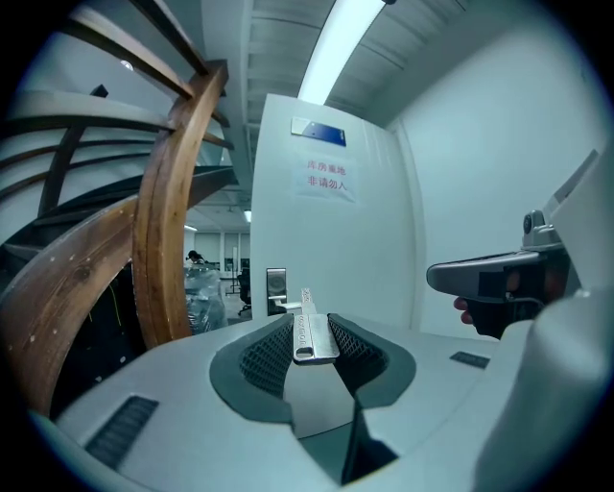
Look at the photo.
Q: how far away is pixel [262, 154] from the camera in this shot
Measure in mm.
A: The camera is 504 mm from pixel [262, 154].
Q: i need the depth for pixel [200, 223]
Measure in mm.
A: 3063 mm from the camera.
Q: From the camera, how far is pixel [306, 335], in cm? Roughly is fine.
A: Pixel [306, 335] sits about 8 cm away.
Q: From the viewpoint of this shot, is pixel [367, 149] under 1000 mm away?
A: yes
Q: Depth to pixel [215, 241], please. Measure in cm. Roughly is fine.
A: Its depth is about 334 cm.
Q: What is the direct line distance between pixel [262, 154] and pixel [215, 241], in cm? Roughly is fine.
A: Somewhere around 360 cm.
